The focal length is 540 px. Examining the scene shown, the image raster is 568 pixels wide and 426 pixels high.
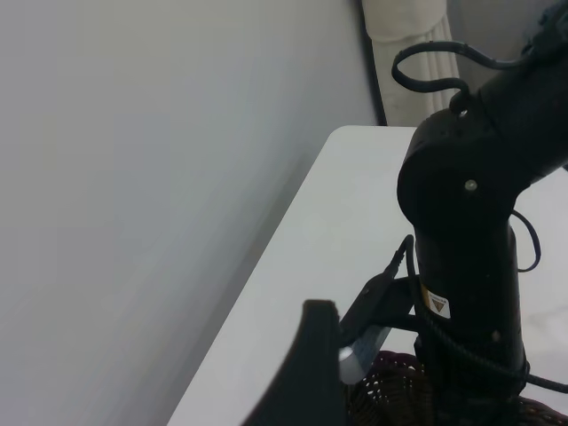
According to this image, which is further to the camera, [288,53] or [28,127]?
[288,53]

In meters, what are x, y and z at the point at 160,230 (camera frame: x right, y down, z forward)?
(-0.194, 0.016, 0.814)

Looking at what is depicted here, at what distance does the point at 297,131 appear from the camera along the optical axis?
1115 millimetres

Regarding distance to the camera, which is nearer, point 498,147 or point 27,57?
point 498,147

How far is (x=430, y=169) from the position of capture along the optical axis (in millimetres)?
310

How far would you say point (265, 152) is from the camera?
1026mm

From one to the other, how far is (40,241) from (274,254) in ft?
1.074

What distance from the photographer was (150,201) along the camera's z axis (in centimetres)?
79.1

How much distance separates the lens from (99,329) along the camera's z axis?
2.426ft

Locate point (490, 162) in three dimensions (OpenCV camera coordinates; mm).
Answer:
(109, -31, 298)

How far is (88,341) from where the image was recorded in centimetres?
72.6

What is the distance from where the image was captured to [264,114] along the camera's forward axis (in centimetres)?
100.6

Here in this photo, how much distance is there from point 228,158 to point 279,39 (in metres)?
0.260

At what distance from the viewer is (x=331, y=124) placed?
4.060 feet

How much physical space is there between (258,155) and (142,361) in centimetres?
41.6

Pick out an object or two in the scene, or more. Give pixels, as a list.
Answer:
- warning triangle (436, 303)

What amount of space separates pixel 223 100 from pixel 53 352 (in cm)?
46.1

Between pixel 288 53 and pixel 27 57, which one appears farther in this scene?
pixel 288 53
